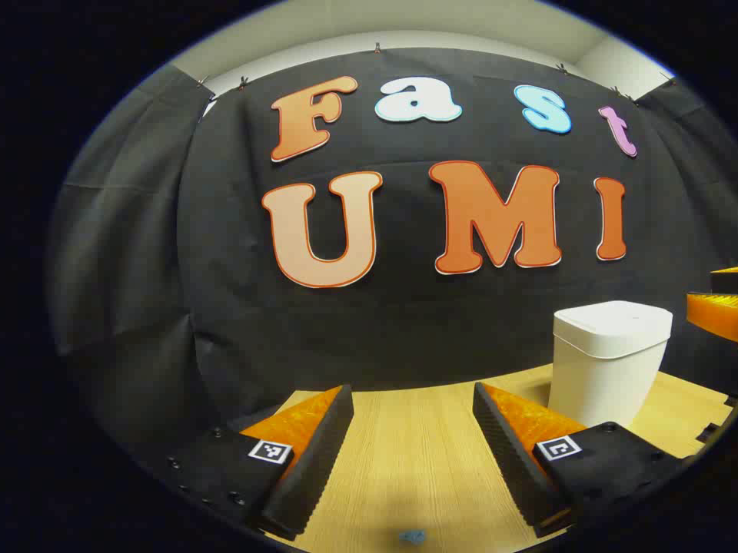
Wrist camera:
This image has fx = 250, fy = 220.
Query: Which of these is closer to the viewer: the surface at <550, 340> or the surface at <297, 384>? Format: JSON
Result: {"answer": "surface at <550, 340>"}
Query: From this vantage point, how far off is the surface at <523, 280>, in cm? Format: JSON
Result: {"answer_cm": 62}
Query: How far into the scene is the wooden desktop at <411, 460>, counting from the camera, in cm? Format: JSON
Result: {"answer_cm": 36}
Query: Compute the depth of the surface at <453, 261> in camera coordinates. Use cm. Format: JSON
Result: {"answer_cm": 62}
